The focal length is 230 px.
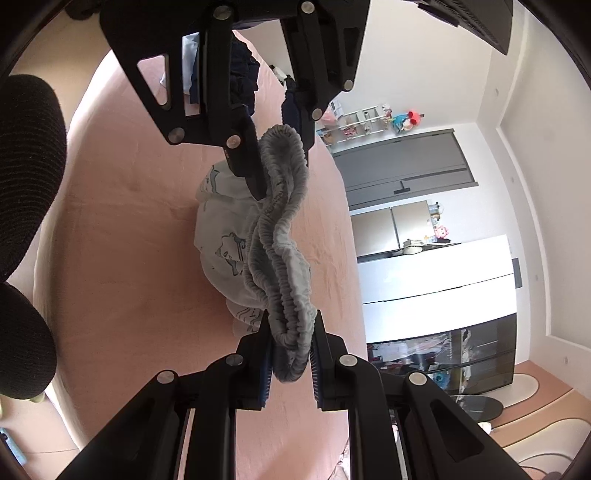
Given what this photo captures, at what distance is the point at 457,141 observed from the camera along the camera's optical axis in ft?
6.730

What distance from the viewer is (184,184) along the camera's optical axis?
0.265m

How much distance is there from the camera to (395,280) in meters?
1.842

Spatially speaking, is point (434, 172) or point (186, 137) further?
point (434, 172)

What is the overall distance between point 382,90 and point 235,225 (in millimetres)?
2561

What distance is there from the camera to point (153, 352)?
0.605 ft

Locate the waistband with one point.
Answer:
(277, 236)

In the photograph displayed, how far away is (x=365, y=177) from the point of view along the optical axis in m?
2.566

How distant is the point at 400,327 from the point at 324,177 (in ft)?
4.795

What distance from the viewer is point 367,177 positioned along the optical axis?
2.555 m

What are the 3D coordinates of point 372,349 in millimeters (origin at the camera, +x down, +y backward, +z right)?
(825, -1870, 698)

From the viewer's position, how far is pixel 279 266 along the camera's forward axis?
88mm

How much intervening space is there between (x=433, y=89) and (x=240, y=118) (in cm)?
281.4

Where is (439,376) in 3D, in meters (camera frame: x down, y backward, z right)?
(1.055, -1.545, 1.290)

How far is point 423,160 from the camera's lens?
2260 mm

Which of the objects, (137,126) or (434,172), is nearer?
(137,126)

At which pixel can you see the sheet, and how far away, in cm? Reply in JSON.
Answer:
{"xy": [129, 240], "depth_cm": 18.6}

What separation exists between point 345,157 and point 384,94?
1033mm
